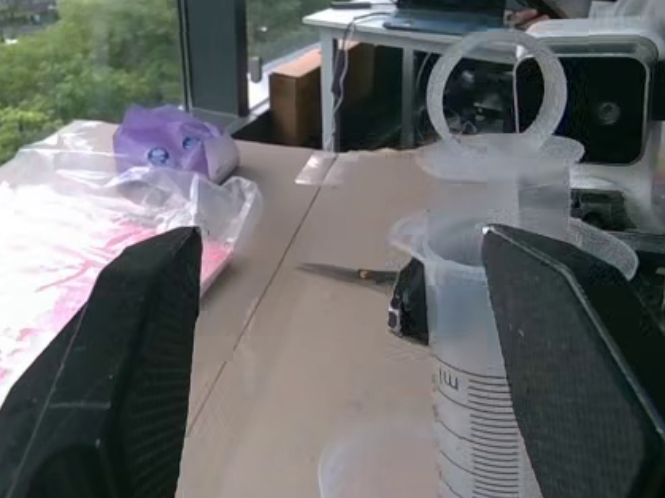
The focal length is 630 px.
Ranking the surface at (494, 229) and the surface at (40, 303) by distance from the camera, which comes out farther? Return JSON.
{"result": "surface at (40, 303)"}

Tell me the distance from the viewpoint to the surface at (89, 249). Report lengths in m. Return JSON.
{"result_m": 0.530}

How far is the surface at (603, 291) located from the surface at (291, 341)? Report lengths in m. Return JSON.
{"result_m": 0.418}

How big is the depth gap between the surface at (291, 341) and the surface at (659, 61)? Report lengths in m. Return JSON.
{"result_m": 0.285}

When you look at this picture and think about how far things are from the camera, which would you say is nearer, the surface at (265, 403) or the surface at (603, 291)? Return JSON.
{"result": "surface at (603, 291)"}

